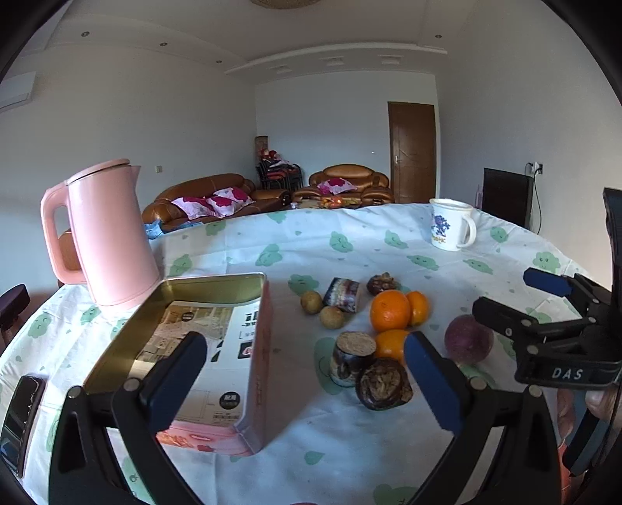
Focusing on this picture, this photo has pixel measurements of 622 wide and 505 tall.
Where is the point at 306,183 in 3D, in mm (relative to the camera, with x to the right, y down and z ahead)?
(48, -1577, 4376)

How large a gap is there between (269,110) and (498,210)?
4.359 meters

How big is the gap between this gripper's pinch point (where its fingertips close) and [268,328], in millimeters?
119

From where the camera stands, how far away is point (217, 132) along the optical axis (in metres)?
3.207

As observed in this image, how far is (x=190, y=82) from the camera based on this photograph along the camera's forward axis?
7.807 feet

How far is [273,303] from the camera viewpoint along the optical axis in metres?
0.305

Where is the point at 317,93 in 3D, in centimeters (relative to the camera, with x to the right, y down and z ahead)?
(25.3, -324.3, 362.6)

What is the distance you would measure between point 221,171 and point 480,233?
377.5cm

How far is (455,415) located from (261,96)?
208.06 inches

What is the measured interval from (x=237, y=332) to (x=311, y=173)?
4461 mm

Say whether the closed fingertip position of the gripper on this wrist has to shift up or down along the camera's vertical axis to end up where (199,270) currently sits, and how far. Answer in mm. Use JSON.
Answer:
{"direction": "up", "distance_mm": 27}

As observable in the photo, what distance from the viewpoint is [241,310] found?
28.9cm

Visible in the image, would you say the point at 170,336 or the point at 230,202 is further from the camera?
the point at 230,202

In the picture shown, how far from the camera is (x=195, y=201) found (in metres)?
2.323

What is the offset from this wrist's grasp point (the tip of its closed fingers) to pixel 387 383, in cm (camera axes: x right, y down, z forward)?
(6.1, 5.1, 2.0)

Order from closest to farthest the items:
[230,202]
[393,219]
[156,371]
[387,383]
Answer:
[156,371], [387,383], [393,219], [230,202]

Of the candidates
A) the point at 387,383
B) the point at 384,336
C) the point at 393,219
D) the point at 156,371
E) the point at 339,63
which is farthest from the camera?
the point at 339,63

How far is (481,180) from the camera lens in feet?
7.019

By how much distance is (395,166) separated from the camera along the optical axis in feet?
12.570

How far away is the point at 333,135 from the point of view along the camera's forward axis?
390.0 centimetres

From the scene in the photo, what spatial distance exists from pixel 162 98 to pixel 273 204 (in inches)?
86.81

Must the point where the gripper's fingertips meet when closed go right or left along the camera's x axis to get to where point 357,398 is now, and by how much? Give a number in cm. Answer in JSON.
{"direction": "right", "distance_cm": 4.3}

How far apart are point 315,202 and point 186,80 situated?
2.685 metres

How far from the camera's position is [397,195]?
13.224ft

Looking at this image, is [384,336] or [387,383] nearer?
[387,383]

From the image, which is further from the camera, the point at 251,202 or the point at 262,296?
the point at 251,202

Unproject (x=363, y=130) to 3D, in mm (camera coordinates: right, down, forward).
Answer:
(1066, -2447, 3718)
